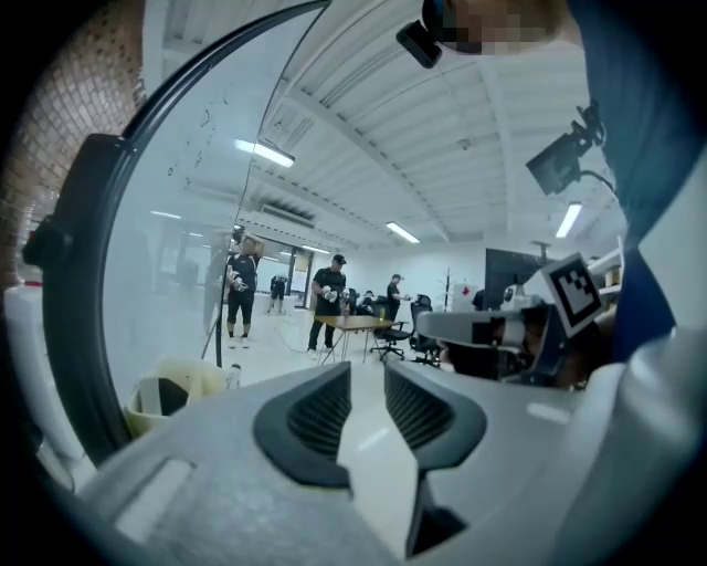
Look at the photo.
quick check: the point at (264, 268) or the point at (455, 200) closer to cam?
Answer:
Closer: the point at (455, 200)
In three-dimensional space, how far apart are the point at (264, 268) and the point at (274, 166) (meters)?
Answer:
Looks like 2.92 m.
how far the point at (428, 258) from the point at (270, 224)
I need it in meters.
Answer:
It's about 4.28 m.
Say how far the point at (455, 200) is from the point at (435, 182). I need it in meters.
Answer:
Best guess: 0.54 m.
